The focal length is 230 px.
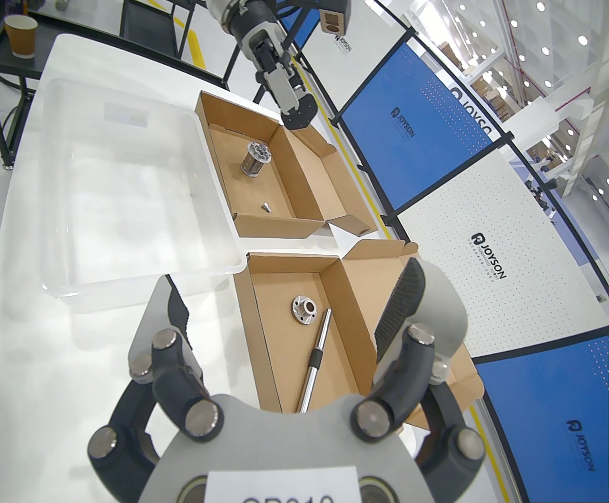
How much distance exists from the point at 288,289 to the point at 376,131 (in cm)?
246.9

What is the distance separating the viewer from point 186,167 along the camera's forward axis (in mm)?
431

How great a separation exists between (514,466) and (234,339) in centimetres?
244.2

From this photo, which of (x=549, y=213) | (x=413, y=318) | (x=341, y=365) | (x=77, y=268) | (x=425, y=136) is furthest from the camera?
(x=425, y=136)

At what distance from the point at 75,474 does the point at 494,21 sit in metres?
5.12

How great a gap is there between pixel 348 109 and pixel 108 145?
275.8 cm

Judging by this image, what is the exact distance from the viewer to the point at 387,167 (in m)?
2.32

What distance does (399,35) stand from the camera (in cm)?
195.7

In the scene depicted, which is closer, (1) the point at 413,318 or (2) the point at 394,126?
(1) the point at 413,318

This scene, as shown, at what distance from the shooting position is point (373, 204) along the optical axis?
2.27m

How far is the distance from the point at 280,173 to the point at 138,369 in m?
0.57

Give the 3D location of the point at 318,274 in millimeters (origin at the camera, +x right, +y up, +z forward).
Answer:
(43, -60, 495)

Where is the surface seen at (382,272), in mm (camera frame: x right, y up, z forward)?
(183, -55, 494)

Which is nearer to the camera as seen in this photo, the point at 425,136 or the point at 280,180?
the point at 280,180

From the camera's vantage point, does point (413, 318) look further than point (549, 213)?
No

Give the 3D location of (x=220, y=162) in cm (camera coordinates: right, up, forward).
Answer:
(-16.9, 18.5, 50.1)

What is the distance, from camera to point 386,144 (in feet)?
7.55

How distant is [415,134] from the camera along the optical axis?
2.10 m

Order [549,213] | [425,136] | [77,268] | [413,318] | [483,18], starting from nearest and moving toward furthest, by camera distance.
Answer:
[413,318]
[77,268]
[549,213]
[425,136]
[483,18]

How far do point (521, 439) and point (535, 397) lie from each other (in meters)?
0.33

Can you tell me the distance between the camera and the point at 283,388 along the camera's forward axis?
0.33m

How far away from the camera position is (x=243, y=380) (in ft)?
1.01

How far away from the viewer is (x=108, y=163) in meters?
0.35
